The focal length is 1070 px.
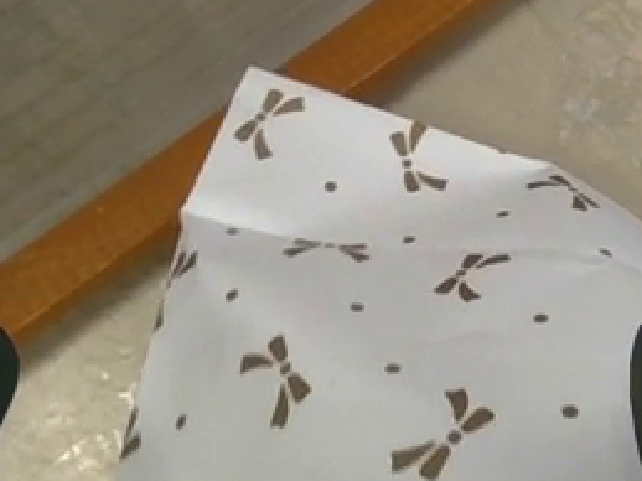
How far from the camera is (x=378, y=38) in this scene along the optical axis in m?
0.315

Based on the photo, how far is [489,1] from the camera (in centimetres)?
32.4

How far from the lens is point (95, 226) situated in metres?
0.295

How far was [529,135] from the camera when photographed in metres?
0.329

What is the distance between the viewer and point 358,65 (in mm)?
313

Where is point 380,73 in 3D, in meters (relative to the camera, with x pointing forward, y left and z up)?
(0.312, -0.018, 0.050)

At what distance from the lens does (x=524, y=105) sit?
13.07 inches

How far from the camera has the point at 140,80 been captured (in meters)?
0.329

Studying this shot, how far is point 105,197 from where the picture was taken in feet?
0.978

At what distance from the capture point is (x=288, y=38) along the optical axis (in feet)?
1.092
